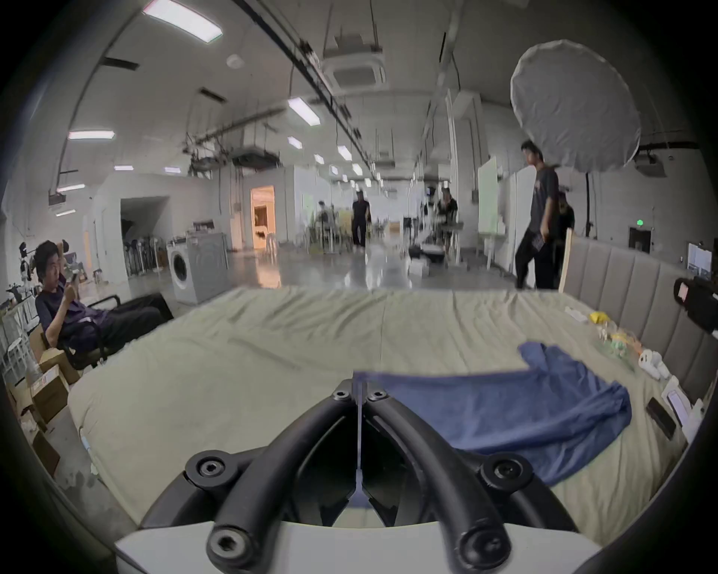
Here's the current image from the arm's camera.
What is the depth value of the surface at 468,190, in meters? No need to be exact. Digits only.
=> 4.9
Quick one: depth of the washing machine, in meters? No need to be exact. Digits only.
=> 2.0
